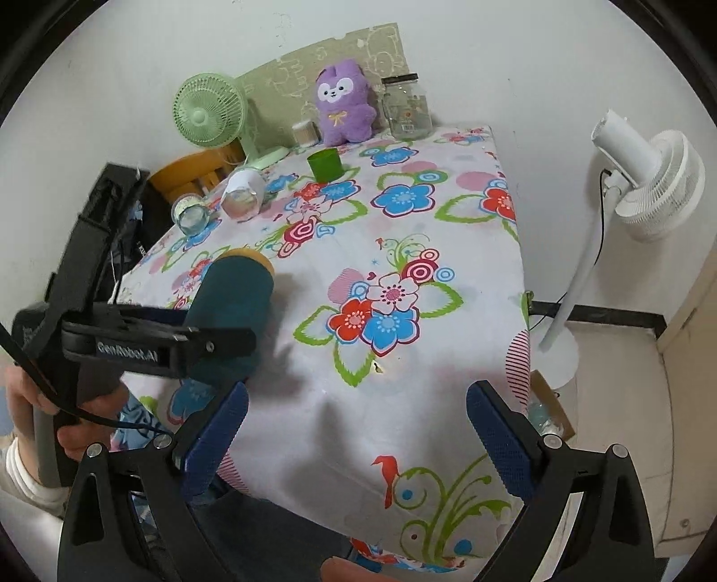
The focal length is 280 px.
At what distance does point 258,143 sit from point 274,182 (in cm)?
37.7

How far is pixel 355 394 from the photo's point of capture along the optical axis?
16.7cm

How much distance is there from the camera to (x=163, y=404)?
201 millimetres

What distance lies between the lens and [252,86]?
0.568 metres

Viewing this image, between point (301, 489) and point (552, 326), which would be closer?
point (301, 489)

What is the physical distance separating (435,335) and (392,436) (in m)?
0.073

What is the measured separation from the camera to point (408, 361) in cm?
17.3

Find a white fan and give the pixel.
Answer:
(645, 178)

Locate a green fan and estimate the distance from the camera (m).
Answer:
(210, 112), 0.457 m

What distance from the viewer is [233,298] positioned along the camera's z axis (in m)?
0.190

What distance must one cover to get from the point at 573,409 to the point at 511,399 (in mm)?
834

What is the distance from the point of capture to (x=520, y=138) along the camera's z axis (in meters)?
0.486

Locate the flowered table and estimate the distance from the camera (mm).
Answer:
(403, 223), 276 mm

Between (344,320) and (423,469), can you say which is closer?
(423,469)

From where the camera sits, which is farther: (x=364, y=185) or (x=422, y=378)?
(x=364, y=185)

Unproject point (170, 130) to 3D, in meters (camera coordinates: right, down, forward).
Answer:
(-0.718, -0.675, 0.722)

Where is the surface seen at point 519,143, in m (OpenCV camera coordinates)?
(0.395, -0.393, 0.498)

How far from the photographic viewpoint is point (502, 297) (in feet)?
0.601

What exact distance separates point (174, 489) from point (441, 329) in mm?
173

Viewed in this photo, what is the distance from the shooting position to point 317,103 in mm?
524
